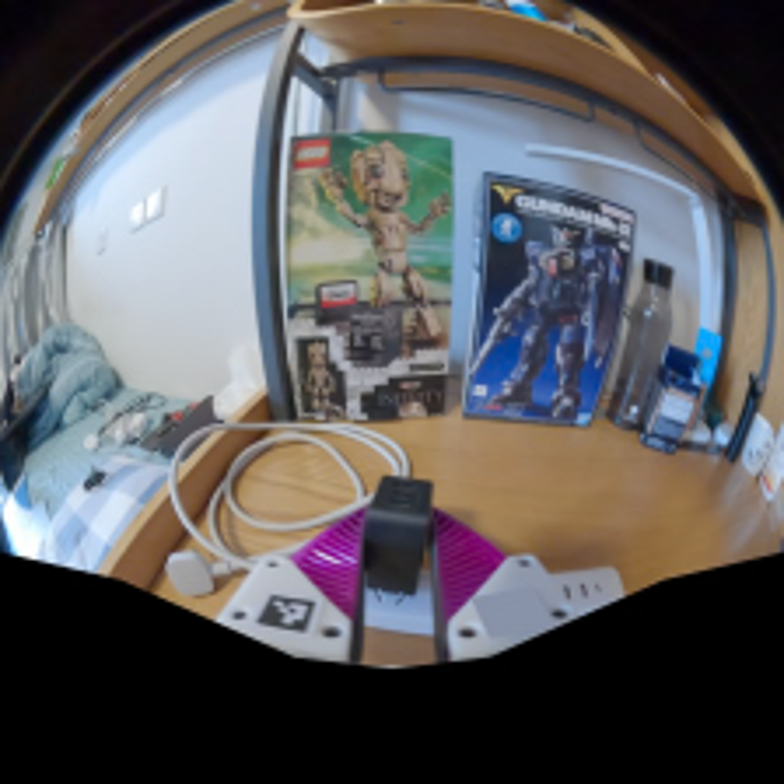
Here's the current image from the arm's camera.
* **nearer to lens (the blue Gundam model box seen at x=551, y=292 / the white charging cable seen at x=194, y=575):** The white charging cable
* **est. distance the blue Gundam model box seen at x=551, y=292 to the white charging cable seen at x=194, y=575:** 42.7 cm
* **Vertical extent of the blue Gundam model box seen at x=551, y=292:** 29.2 cm
